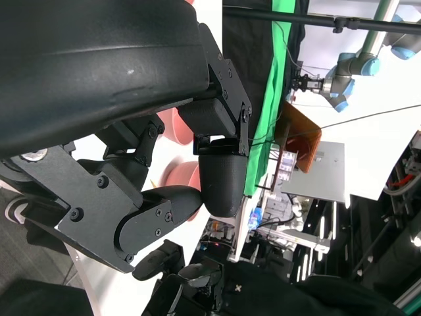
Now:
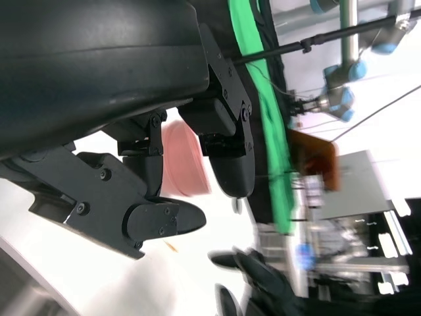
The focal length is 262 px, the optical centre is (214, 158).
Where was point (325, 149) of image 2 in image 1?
[312, 132]
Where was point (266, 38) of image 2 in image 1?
[300, 1]
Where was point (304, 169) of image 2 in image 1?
[286, 144]
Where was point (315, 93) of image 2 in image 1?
[321, 73]
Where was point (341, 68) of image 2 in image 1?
[357, 59]
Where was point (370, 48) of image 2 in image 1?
[389, 47]
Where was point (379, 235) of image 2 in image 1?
[321, 218]
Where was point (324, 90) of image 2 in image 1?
[331, 74]
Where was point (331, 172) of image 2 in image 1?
[309, 155]
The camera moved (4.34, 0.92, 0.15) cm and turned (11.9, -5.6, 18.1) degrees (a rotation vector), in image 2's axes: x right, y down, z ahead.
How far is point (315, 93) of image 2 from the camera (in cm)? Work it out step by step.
In image 1: (321, 73)
Lens distortion: small
Corrected for the turn = (321, 73) rotated by (-11.9, 5.6, -18.1) degrees = (321, 95)
Disparity in x = 321 - 315 = 6 px, too small to triangulate
Depth by eye ≈ 203.6 cm
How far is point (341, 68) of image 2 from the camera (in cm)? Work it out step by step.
In image 1: (357, 59)
Lens distortion: small
Corrected for the turn = (357, 59) rotated by (-11.9, 5.6, -18.1) degrees = (350, 71)
Disparity in x = 350 - 341 = 9 px, too small to triangulate
Depth by eye ≈ 120.5 cm
